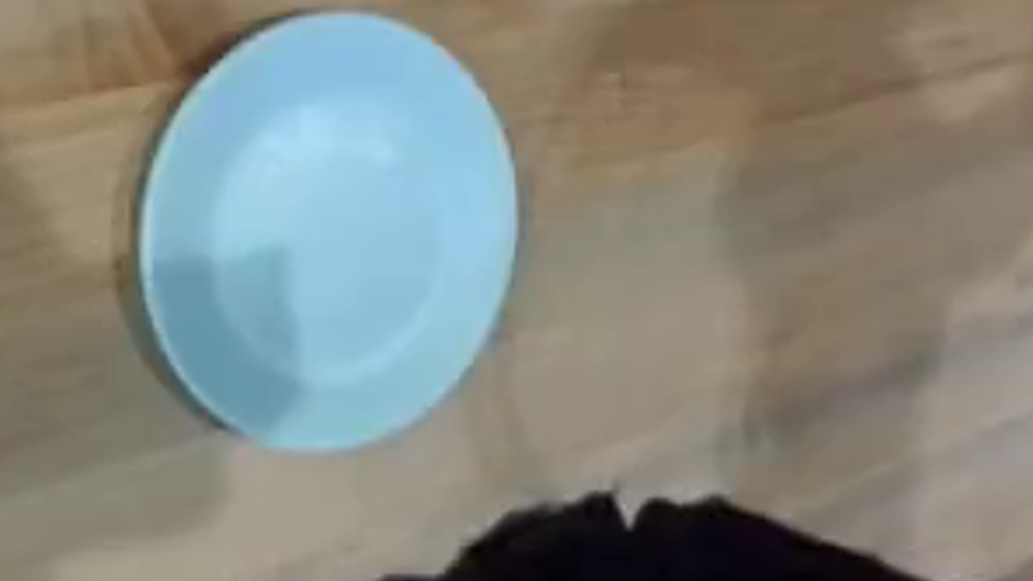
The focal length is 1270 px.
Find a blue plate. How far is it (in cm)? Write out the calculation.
Location: (328, 210)
Edges: (328, 15), (328, 447)
Apparent size = 447 - 15 = 432 px
Actual size ≈ 11.4 cm
Distance = focal length · actual size / apparent size = 1270 · 11.4 / 432 = 33.5 cm
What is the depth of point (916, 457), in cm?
50.6
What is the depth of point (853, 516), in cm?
49.4
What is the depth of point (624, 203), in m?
0.39
